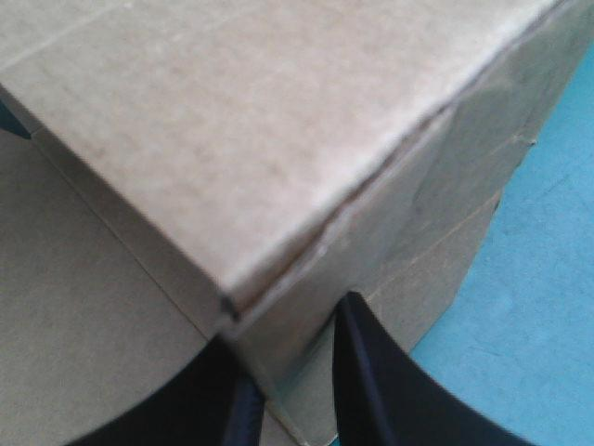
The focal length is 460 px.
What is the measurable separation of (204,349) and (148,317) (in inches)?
6.73

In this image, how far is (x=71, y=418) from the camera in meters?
0.23

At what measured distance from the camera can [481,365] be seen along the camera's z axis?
214 millimetres

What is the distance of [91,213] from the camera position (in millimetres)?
281

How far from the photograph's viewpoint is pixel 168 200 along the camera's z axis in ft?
0.26

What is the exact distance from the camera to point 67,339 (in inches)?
9.62

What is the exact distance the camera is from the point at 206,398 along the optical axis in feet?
0.23

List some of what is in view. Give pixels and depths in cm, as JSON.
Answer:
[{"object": "box", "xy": [232, 140], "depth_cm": 8.5}]

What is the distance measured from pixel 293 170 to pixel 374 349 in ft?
0.12

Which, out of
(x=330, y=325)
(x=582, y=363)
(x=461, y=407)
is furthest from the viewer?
(x=582, y=363)

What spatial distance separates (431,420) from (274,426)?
0.17 meters

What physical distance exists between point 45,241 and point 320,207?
25.2 cm

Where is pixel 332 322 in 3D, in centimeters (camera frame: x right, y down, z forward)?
(0.9, 3.0, 11.3)

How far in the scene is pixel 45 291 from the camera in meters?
0.26

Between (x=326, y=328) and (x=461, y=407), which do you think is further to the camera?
(x=326, y=328)

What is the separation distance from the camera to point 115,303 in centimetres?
25.1

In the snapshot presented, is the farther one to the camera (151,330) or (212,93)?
(151,330)

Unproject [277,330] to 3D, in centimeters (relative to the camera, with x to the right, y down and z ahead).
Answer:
(-0.3, 2.5, 8.8)
